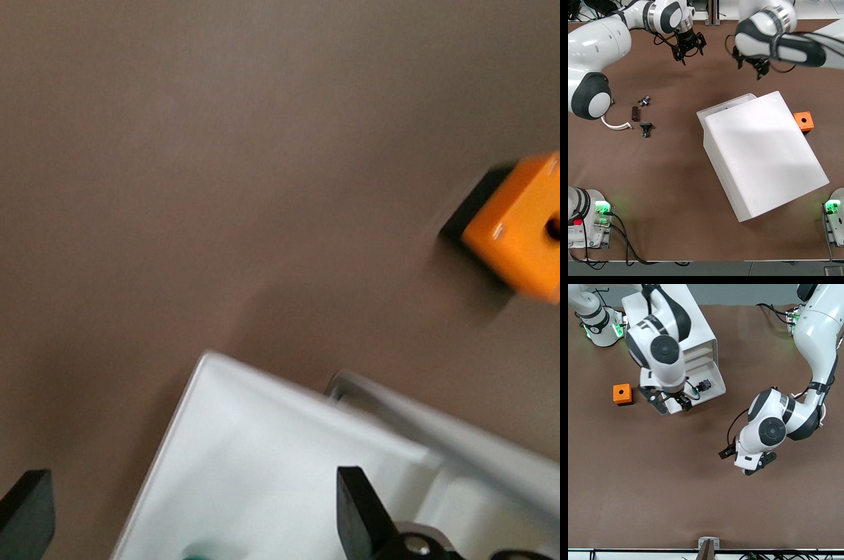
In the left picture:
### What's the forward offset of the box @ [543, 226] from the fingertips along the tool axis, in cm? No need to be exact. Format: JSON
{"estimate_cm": 18}

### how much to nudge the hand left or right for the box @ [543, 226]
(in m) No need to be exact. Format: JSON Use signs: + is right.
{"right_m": 0.23}

